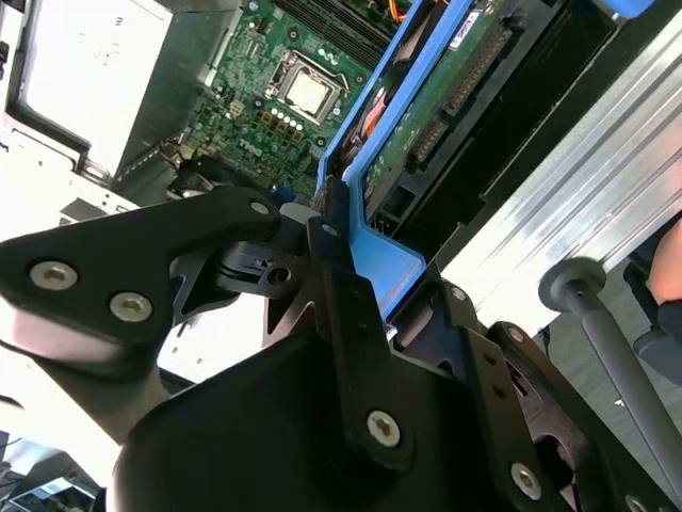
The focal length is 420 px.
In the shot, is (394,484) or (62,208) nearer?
(394,484)

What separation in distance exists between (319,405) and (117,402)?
0.03 m

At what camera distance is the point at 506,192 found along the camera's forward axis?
301 mm

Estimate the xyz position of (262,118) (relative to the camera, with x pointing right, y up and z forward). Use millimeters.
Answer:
(-79, 136, 431)

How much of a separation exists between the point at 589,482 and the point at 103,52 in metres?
0.34

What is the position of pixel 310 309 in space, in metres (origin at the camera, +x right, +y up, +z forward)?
(-0.006, -0.013, 0.094)

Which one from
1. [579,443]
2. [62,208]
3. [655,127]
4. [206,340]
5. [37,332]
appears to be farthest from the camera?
[206,340]

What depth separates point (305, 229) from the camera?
4.66 inches

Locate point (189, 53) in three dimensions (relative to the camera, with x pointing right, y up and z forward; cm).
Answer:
(-12.4, 16.3, 34.5)

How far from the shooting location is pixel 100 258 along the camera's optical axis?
2.92 inches

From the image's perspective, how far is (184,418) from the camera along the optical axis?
0.197 feet

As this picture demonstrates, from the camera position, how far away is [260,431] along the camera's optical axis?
64 mm

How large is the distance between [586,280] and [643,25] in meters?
0.35

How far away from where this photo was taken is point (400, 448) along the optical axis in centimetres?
6.5

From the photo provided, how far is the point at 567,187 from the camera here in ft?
1.57

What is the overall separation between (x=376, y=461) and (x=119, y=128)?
12.70 inches

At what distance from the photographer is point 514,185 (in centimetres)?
29.8

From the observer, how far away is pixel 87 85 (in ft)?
0.96

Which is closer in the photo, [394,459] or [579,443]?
[394,459]

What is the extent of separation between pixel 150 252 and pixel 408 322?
81mm

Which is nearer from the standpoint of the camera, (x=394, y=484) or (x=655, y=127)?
(x=394, y=484)

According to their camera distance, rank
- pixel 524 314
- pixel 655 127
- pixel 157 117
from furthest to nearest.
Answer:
pixel 524 314, pixel 655 127, pixel 157 117
